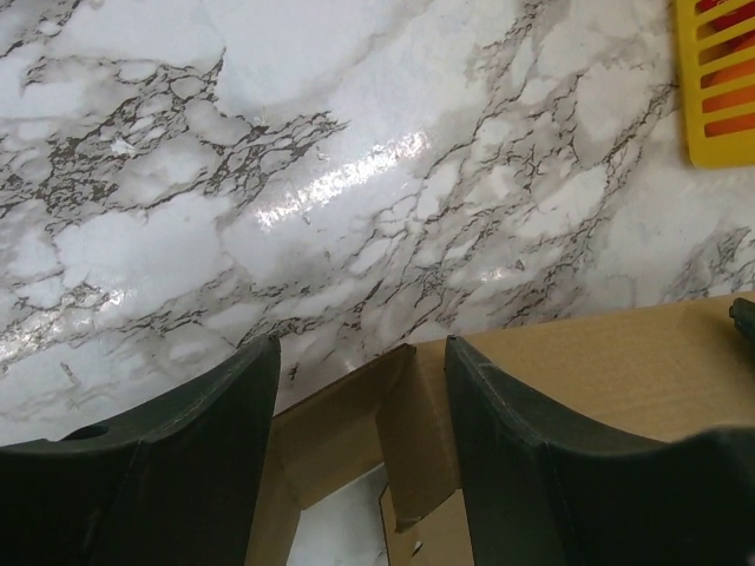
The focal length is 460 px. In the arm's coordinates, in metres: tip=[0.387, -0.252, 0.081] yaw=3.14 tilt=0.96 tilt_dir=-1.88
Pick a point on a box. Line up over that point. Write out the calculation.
Box: at (664, 372)
Where the gripper would land: (311, 334)
Offset right in the image ≈ 0.095 m
Offset up in the image ≈ -0.010 m
Image right, in the arm's axes = (cos(yaw), sin(yaw)) = (cos(3.14), sin(3.14)) = (-1.000, 0.002)
Image up, in the arm's axes = (-sin(yaw), cos(yaw)) = (-0.002, -1.000)
Move = offset right × image right + offset up × image up = 0.095 × (-1.000, 0.002) + (-0.010) × (-0.002, -1.000) = (-0.095, 0.010) m
Target = tip + move = (0.387, -0.252) + (-0.095, 0.010) = (0.292, -0.242) m
Length of the move = √((-0.095)² + 0.010²) = 0.096 m
Lined up to begin with (within 0.02 m)? 0.096 ≥ 0.02, so no
